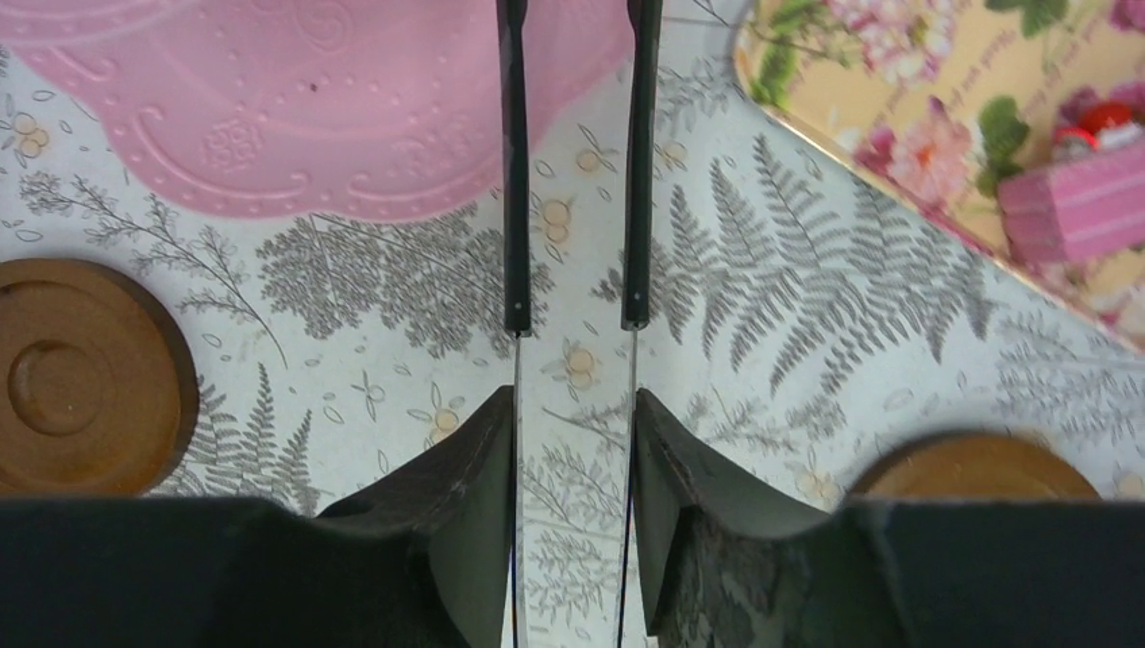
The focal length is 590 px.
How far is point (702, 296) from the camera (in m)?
0.23
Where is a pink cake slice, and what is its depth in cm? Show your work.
Pixel: (1071, 203)
Endpoints: (1068, 162), (1094, 255)
Apparent size = √((1094 - 1068)² + (255 - 162)²) = 97 px
Real size ≈ 3.3 cm
Depth = focal length · real size / apparent size = 590 · 3.3 / 97 = 20.1 cm
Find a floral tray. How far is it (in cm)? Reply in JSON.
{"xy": [928, 88], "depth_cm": 21.8}
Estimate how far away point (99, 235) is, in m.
0.24
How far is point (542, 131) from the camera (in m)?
0.23
